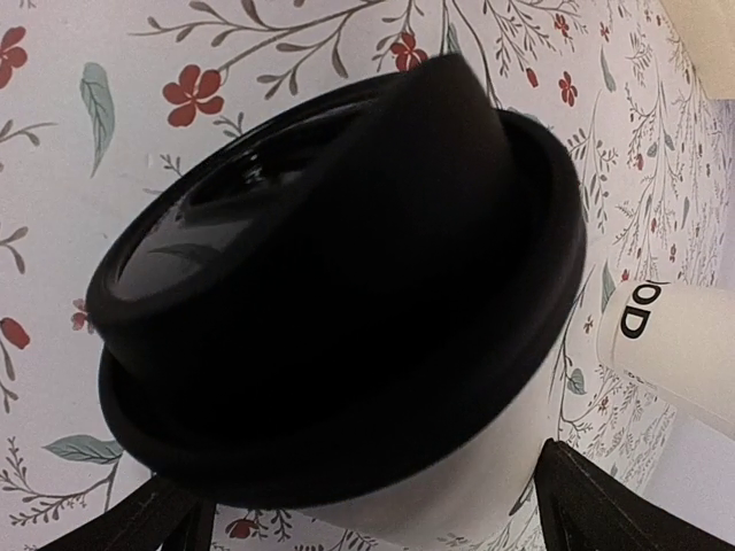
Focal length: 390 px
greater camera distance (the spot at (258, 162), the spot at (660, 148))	The spot at (660, 148)
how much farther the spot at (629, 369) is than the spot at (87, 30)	11.6 centimeters
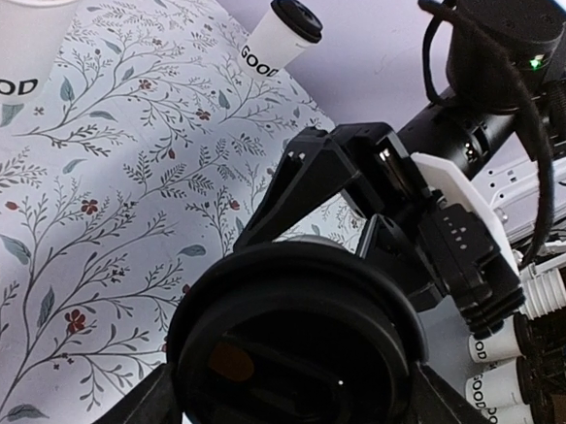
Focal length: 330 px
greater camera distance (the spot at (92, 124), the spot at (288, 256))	The spot at (92, 124)
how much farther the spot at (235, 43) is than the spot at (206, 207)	18.4 centimeters
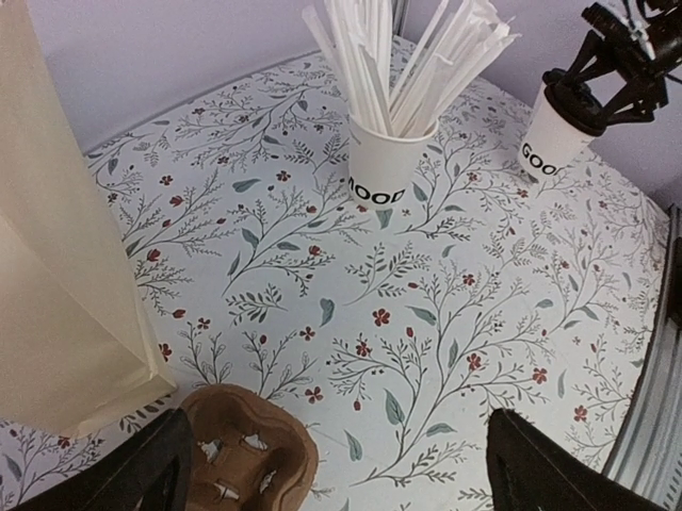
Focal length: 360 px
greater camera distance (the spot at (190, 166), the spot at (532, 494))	The spot at (190, 166)
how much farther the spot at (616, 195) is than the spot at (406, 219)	8.5 centimeters
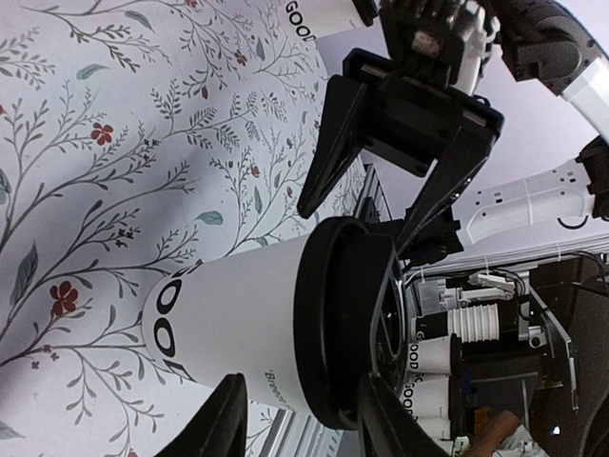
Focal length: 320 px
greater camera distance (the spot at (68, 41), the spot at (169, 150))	The spot at (169, 150)
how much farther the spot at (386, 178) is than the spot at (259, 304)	55.9 centimeters
